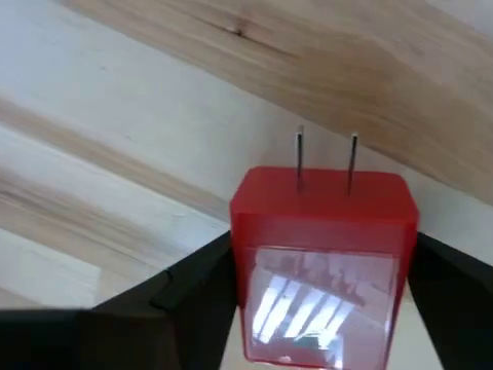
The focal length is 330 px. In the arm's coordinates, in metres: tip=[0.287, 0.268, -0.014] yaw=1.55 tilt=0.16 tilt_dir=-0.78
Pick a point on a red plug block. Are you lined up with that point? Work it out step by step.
Red plug block: pixel (323, 256)
Spot straight below the gripper: (325, 242)
Offset right in the image ≈ 0.000 m
Offset up in the image ≈ 0.013 m (as if seen from straight overhead; perspective puts the point's pixel below the landing spot)
Image right, in the arm's axes = (cos(yaw), sin(yaw)) = (cos(1.55), sin(1.55)) = (0.021, 1.000)
Image up, in the arm's axes = (-sin(yaw), cos(yaw)) = (-1.000, 0.021)
Move = offset right × image right + offset up × image up = 0.000 × (0.021, 1.000) + 0.013 × (-1.000, 0.021) = (-0.013, 0.000) m
Target = tip + move = (0.287, 0.268) + (-0.013, 0.000) = (0.274, 0.268) m
Length of the move = √((-0.013)² + 0.000²) = 0.013 m
Lined up (within 0.02 m)? 0.013 < 0.02, so yes
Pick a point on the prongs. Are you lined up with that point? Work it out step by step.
Prongs: pixel (299, 162)
Spot straight below the gripper: (325, 242)
Offset right in the image ≈ -0.009 m
Offset up in the image ≈ 0.030 m
Image right, in the arm's axes = (cos(yaw), sin(yaw)) = (cos(1.55), sin(1.55)) = (0.021, 1.000)
Image up, in the arm's axes = (-sin(yaw), cos(yaw)) = (-1.000, 0.021)
Move = offset right × image right + offset up × image up = -0.009 × (0.021, 1.000) + 0.030 × (-1.000, 0.021) = (-0.030, -0.008) m
Target = tip + move = (0.287, 0.268) + (-0.030, -0.008) = (0.257, 0.260) m
Length of the move = √((-0.030)² + (-0.008)²) = 0.031 m
Lined up (within 0.02 m)? 0.031 ≥ 0.02, so no
